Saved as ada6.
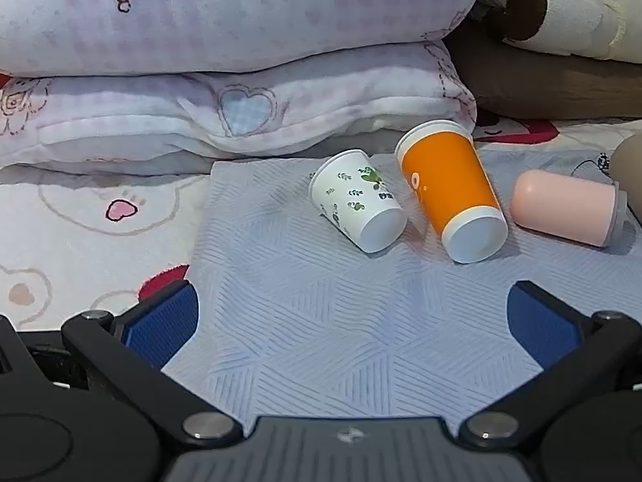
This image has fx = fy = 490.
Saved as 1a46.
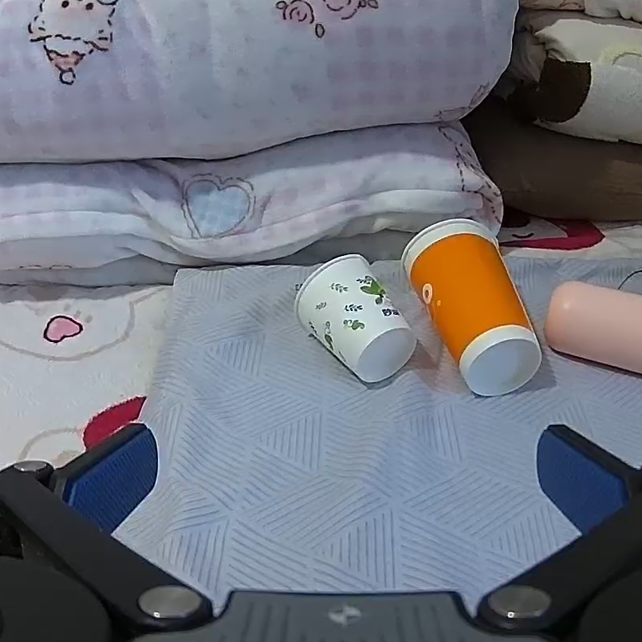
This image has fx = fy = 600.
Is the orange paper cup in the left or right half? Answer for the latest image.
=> Right.
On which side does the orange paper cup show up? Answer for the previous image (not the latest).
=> Right.
